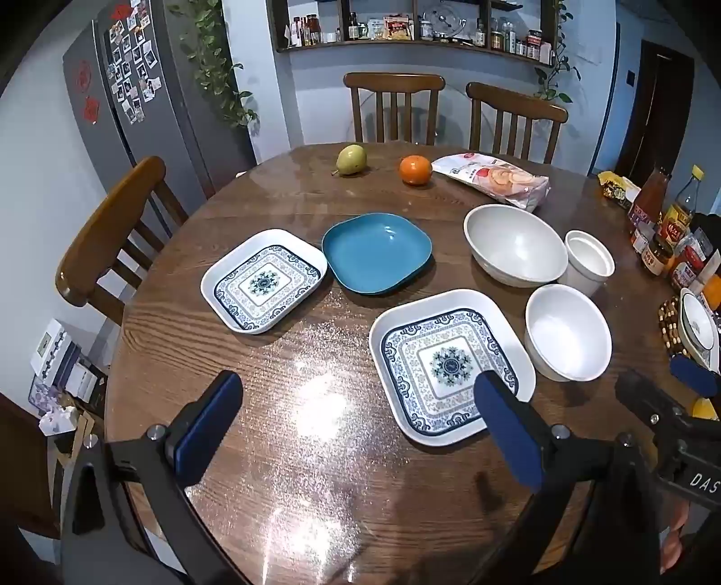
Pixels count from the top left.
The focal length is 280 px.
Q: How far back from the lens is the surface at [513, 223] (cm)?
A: 33.9 centimeters
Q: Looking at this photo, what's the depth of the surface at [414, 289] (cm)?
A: 32.8 centimeters
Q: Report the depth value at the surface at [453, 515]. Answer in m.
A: 0.170 meters
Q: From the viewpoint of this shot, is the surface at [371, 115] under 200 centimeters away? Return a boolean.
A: true
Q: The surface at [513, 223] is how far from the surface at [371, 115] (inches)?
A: 47.6 inches
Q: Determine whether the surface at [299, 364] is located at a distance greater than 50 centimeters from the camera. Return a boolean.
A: false
